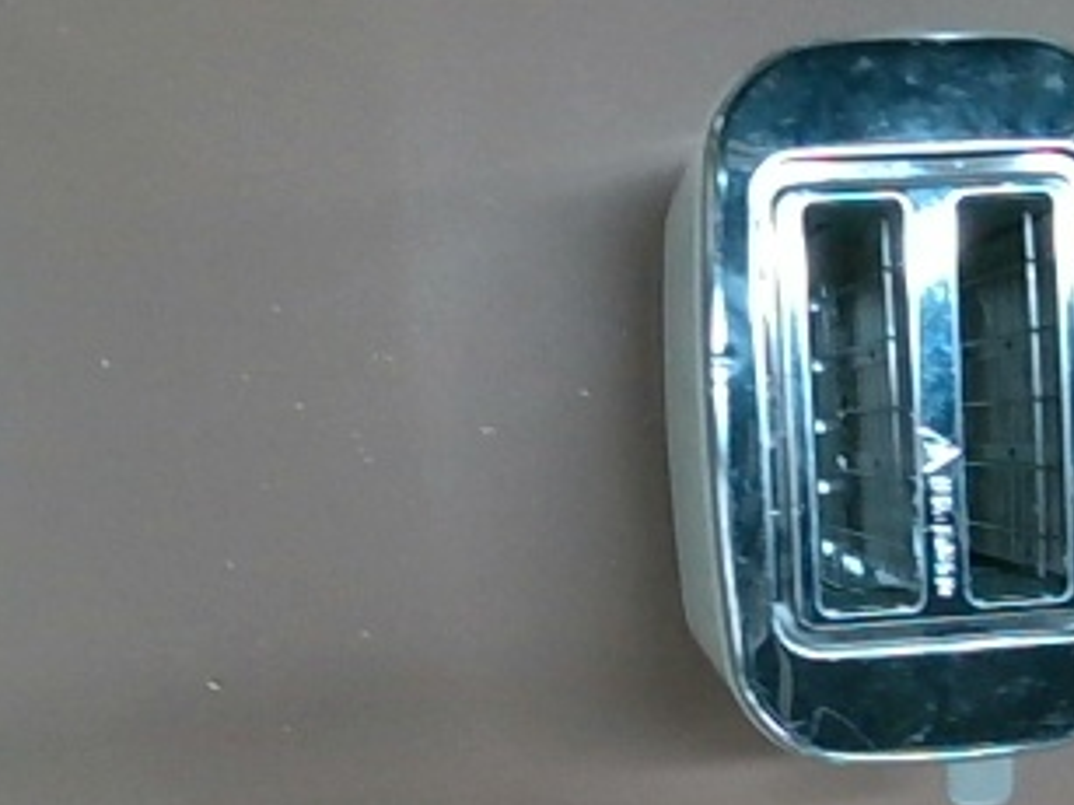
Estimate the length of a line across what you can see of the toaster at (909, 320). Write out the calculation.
True size ≈ 24.1 cm
Opposite edges: (909, 40), (909, 757)
Size in pixels = 757 - 40 = 717 px
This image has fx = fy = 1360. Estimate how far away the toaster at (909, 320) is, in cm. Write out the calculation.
Depth = focal length · true size / size in pixels = 1360 · 24.1 / 717 = 45.7 cm
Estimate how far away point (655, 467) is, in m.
0.630
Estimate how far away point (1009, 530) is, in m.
0.542
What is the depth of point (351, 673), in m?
0.627
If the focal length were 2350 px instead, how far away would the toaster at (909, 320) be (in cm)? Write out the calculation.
Depth = focal length · true size / size in pixels = 2350 · 24.1 / 717 = 79.0 cm
